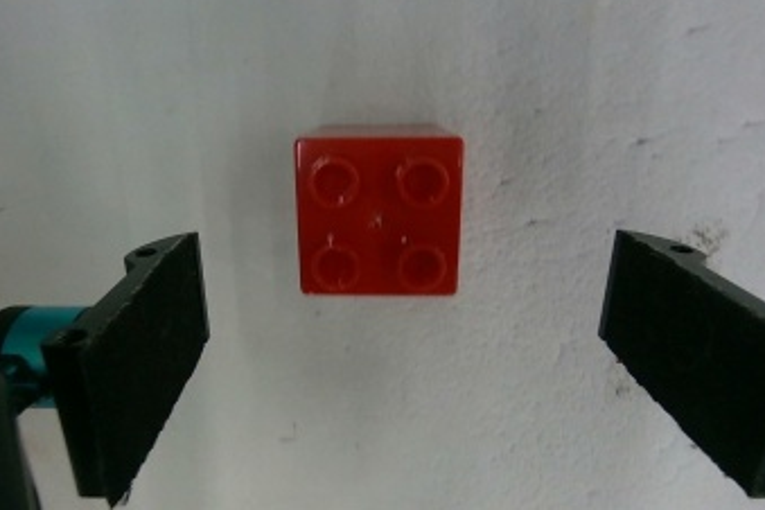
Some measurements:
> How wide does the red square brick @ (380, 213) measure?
Probably around 3.0cm.
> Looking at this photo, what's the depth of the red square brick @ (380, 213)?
It's 9.2cm away.
